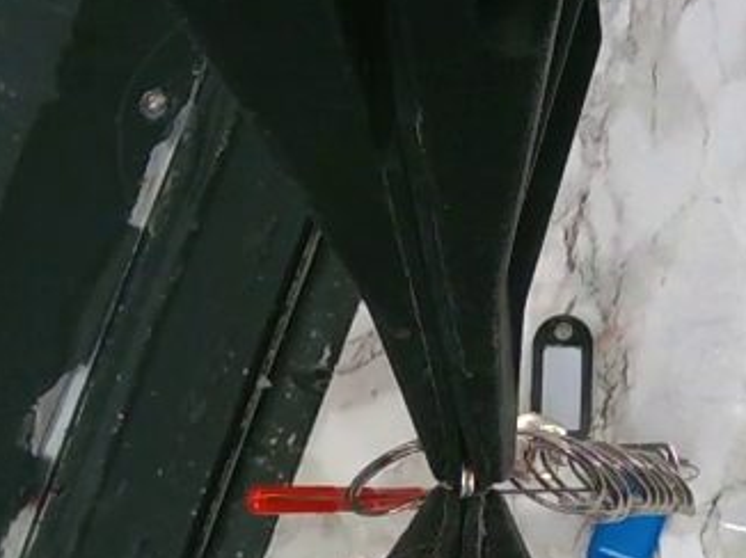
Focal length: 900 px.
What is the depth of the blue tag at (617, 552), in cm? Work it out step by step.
Physical size ≈ 2.4 cm
Opposite edges: (586, 552), (655, 552)
Apparent size = 655 − 586 = 69 px
Depth = focal length × physical size / apparent size = 900 × 2.4 / 69 = 31.3 cm
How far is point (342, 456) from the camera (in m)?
0.333
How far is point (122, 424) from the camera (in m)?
0.344
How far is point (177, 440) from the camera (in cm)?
34.2
